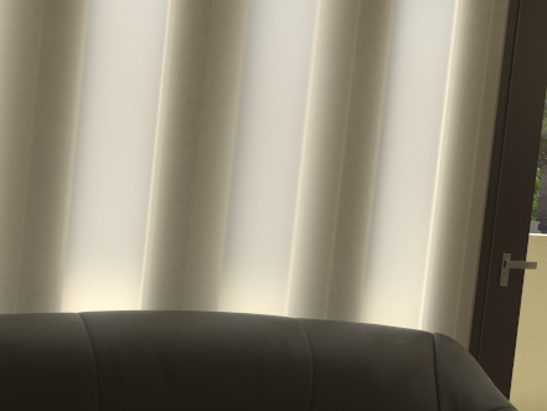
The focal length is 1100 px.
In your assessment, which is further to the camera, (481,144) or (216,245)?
(481,144)

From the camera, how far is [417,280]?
4.09 m

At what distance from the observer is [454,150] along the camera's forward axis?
4.10m

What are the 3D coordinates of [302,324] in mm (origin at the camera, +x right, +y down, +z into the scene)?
(95, 393, 3628)

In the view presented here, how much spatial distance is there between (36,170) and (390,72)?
1.31 m

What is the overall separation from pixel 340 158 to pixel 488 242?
74 cm

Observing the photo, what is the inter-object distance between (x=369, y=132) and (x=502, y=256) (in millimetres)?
800

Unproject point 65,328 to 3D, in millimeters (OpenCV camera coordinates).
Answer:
(-612, 362, 3265)

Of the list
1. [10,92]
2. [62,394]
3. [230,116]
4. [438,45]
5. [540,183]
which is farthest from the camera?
[540,183]

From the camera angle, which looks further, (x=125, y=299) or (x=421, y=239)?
(x=421, y=239)

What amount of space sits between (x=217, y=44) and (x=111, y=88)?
394 mm

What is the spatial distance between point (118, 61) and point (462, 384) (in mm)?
1592

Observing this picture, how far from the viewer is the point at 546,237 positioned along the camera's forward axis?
441cm

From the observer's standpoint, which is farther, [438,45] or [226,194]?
[438,45]

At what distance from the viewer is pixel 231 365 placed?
3.38 meters

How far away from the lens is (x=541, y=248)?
4.40m

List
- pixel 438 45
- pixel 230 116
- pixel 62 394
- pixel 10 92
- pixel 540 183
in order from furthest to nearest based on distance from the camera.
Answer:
pixel 540 183 > pixel 438 45 > pixel 230 116 > pixel 10 92 > pixel 62 394

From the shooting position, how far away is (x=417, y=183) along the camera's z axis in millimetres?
4046

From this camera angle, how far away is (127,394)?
3233 mm

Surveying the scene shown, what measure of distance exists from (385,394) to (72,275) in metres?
1.09

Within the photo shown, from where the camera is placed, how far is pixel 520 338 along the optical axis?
440cm

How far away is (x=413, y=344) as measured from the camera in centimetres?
376

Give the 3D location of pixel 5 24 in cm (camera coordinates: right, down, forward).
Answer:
(-82, -55, 340)
